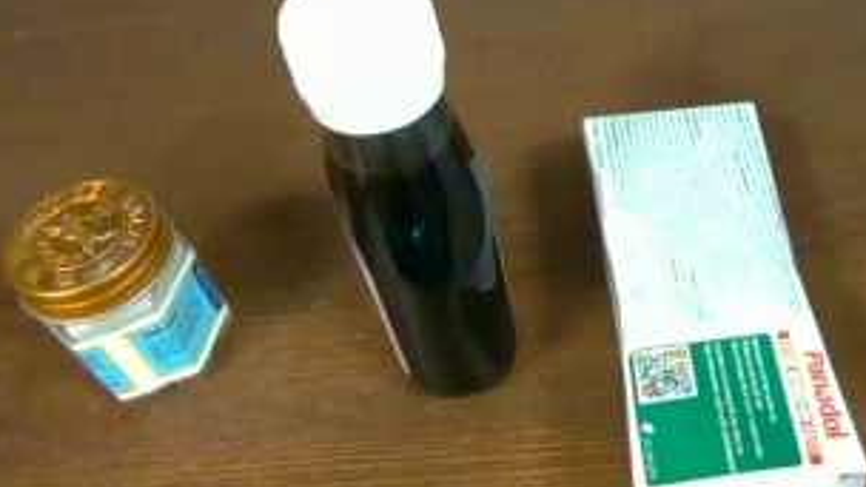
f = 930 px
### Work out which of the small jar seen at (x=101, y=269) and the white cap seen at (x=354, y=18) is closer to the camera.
The white cap is the nearer one.

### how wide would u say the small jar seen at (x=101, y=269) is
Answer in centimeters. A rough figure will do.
I'd estimate 4 centimeters.

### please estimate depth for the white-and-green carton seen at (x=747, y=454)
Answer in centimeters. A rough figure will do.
It's about 20 centimeters away.

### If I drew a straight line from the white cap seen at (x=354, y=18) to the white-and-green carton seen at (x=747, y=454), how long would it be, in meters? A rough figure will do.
About 0.12 meters apart.

